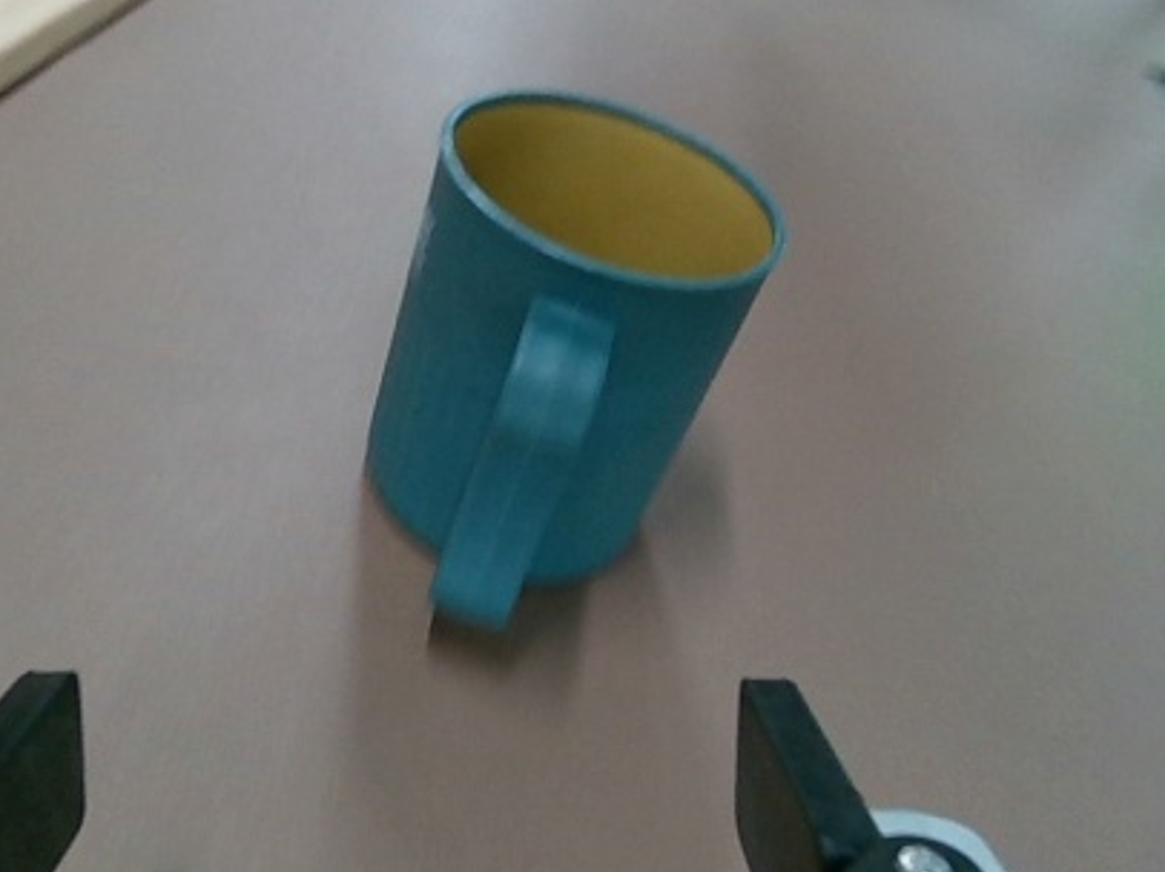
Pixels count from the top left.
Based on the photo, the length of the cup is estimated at 12.0 cm.
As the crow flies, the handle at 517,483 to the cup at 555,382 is 2.4 cm.
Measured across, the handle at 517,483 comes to 1.8 cm.
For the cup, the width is 7.1 cm.
